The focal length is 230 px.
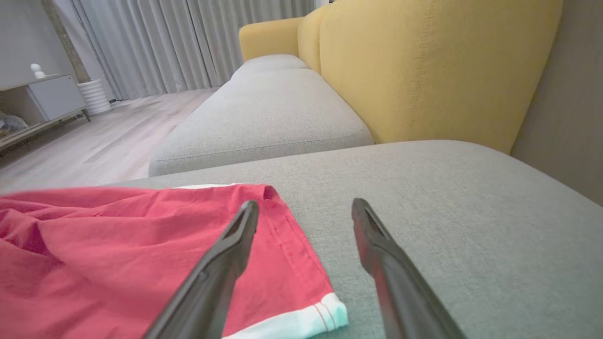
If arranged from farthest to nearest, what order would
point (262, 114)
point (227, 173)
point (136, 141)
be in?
point (136, 141)
point (262, 114)
point (227, 173)

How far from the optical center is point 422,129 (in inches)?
19.99

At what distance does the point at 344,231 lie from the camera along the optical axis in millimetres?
223

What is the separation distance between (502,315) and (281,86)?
908 mm

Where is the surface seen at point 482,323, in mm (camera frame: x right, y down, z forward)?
(119, 89, 148)

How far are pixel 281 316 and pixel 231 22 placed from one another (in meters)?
3.647

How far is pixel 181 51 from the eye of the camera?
3.020 m

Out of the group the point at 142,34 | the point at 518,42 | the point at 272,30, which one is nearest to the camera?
the point at 518,42

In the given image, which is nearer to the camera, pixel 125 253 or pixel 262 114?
pixel 125 253

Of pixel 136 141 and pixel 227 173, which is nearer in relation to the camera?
pixel 227 173

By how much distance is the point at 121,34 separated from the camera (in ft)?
9.297

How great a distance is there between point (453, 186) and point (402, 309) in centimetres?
25.8

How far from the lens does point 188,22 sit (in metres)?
2.862

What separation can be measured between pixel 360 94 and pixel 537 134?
0.447m

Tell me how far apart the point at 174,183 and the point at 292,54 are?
8.169 ft

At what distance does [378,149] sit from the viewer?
15.49 inches

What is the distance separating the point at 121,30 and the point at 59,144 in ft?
6.277

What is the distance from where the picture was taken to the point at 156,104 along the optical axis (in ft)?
8.911

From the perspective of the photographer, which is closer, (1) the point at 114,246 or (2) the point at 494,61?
(1) the point at 114,246

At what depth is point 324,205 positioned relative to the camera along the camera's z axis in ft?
0.856

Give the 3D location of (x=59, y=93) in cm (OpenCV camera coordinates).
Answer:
(-224.4, -87.6, 203.3)

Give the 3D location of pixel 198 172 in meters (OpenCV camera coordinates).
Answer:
(-0.172, -0.026, 0.384)

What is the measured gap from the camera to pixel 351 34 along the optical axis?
76.0 centimetres
